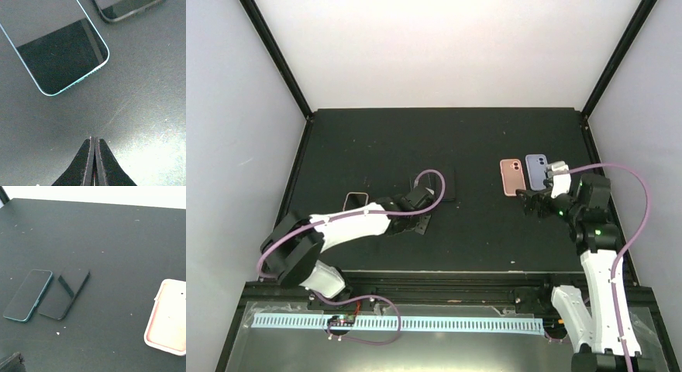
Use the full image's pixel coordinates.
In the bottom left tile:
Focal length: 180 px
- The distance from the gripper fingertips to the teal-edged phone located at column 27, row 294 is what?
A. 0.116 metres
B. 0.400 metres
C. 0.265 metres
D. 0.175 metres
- B. 0.400 metres
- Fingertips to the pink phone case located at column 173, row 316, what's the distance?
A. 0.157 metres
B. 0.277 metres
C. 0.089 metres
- B. 0.277 metres
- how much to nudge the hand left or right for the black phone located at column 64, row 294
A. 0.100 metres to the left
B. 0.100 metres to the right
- A. 0.100 metres to the left
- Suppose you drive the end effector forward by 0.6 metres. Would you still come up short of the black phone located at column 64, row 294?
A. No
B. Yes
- A. No
